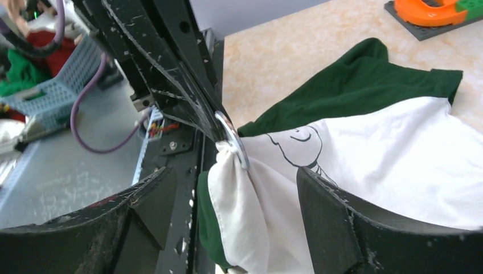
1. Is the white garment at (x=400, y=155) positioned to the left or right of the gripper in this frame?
right
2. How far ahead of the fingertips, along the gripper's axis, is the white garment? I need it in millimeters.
104
